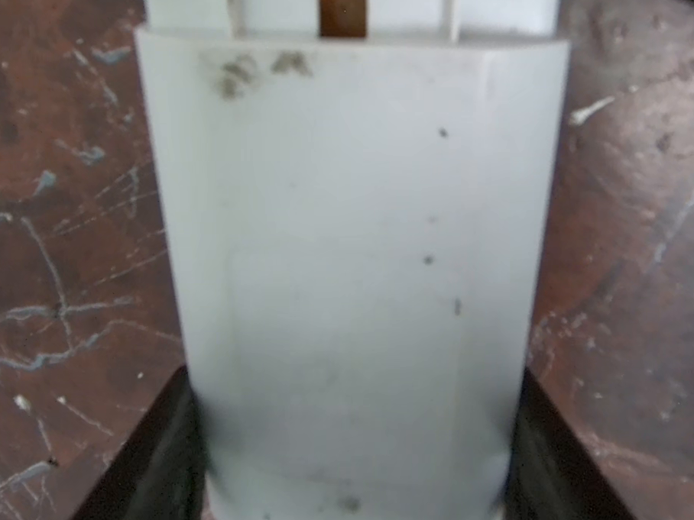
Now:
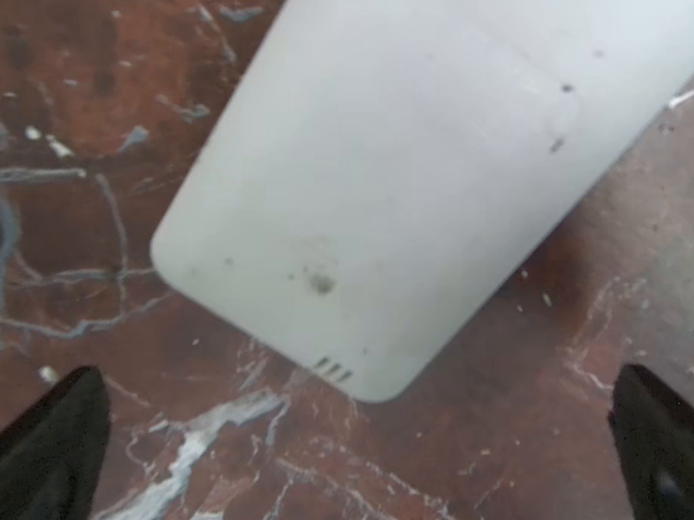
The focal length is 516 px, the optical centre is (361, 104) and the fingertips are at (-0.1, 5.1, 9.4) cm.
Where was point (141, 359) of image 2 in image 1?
[96, 390]
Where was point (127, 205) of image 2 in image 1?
[52, 246]
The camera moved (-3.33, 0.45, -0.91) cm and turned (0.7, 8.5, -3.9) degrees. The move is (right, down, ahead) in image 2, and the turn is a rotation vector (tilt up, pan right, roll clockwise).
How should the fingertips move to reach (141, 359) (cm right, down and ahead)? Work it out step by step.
Match in image 1: (96, 390)
Lens distortion: small
Corrected for the turn = (96, 390) rotated by (-0.7, -8.5, 3.9) degrees = (-34, 404)
Parallax in x = -34 − 141 = -175 px
Pixels from centre = -34 − 361 = -395 px
Depth = (focal length × move right − pixels from centre × move ahead) ÷ parallax = (516 × (-3.33) − (-395) × (-0.91)) ÷ (-175) = (-1718.28 − 359.45) ÷ (-175) = -2077.73 ÷ (-175) = 11.9 cm
Right of the camera ≈ -5.1 cm
Down from the camera ≈ 5.5 cm
Offset = (right, down, depth) − fingertips = (-5.1, 5.5, 11.9) − (-0.1, 5.1, 9.4) = (-5.0, 0.4, 2.5) cm
Between the fingers? no
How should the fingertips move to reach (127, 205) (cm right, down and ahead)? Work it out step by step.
Match in image 1: (52, 246)
Lens distortion: small
Corrected for the turn = (52, 246) rotated by (-0.7, -8.5, 3.9) degrees = (-75, 243)
Parallax in x = -75 − 127 = -202 px
Pixels from centre = -75 − 361 = -436 px
Depth = (focal length × move right − pixels from centre × move ahead) ÷ parallax = (516 × (-3.33) − (-436) × (-0.91)) ÷ (-202) = (-1718.28 − 396.76) ÷ (-202) = -2115.04 ÷ (-202) = 10.5 cm
Right of the camera ≈ -4.8 cm
Down from the camera ≈ 1.9 cm
Offset = (right, down, depth) − fingertips = (-4.8, 1.9, 10.5) − (-0.1, 5.1, 9.4) = (-4.7, -3.2, 1.1) cm
Between the fingers? no
